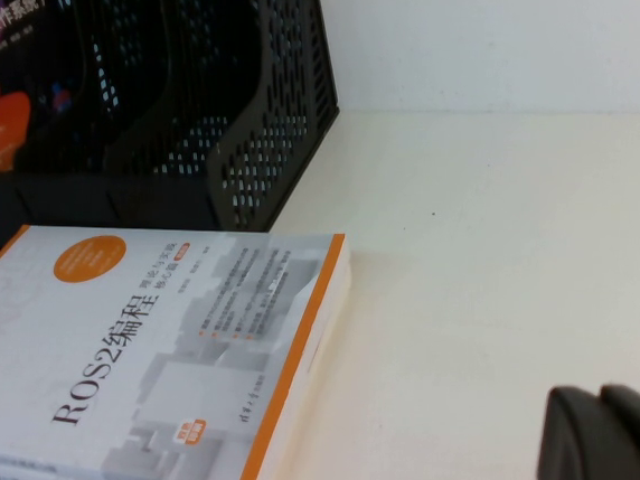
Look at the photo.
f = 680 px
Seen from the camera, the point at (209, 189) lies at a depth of 45.0 cm.
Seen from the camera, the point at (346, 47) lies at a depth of 64.6 cm.
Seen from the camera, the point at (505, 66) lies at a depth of 60.7 cm.
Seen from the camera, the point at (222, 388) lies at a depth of 36.1 cm.
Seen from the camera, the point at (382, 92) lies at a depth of 66.2 cm.
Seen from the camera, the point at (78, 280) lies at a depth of 45.6 cm.
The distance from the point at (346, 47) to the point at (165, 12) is 16.8 cm.
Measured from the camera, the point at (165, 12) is 62.5 cm away.
